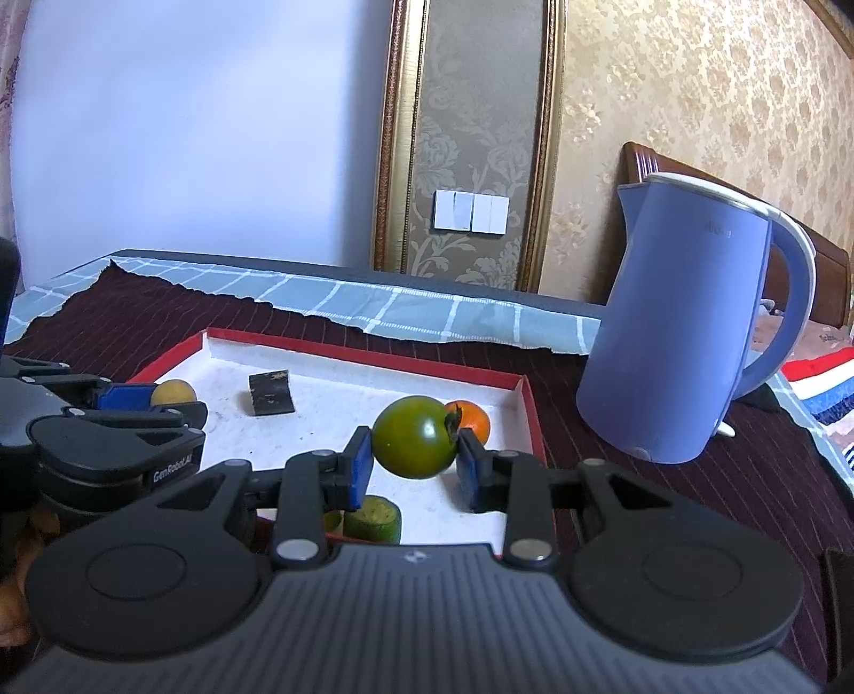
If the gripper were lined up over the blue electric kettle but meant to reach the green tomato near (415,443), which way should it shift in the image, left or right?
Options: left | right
left
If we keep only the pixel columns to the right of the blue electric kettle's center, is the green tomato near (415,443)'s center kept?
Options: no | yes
no
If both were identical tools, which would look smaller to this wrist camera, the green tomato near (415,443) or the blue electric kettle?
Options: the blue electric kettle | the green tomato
the blue electric kettle
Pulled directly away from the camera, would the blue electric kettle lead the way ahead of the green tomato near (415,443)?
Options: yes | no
yes
